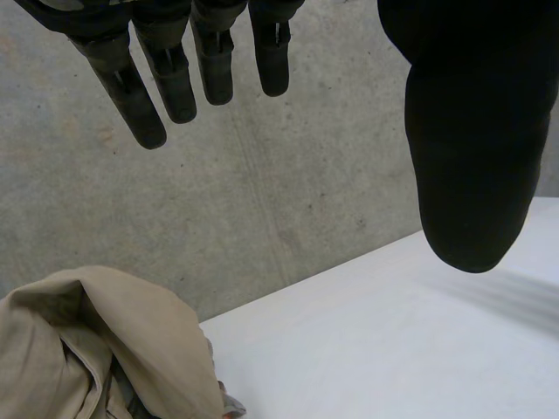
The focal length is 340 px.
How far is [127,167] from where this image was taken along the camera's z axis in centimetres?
64.6

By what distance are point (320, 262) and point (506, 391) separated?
1.569 ft

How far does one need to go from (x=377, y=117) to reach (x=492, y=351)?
56.6 cm

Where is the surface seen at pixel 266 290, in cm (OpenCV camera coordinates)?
(-3.0, 17.0, 75.1)

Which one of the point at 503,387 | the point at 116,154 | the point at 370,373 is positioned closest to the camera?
the point at 503,387

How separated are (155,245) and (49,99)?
31.8cm

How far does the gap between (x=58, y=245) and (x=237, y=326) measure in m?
0.359

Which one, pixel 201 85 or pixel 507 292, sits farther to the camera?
pixel 201 85

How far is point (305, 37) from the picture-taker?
0.733 meters

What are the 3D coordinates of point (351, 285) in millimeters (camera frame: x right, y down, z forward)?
(138, 141, 665)

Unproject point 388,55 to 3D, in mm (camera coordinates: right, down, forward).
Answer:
(253, -369, 799)

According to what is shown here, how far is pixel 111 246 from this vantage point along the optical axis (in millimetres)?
648

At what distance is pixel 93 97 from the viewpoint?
0.619 meters

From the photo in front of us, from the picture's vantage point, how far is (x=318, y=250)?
0.783 m

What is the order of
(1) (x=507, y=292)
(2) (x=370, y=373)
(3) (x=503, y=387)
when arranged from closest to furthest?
(3) (x=503, y=387)
(2) (x=370, y=373)
(1) (x=507, y=292)

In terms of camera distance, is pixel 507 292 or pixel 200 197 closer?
pixel 507 292

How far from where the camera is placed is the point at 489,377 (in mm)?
351

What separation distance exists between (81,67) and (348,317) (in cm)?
63.6

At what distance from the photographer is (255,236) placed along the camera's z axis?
0.734 metres

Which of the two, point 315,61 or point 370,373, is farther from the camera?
point 315,61

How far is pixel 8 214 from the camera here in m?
0.593

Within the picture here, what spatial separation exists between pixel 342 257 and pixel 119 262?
479 millimetres

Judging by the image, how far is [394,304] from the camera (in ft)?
1.789
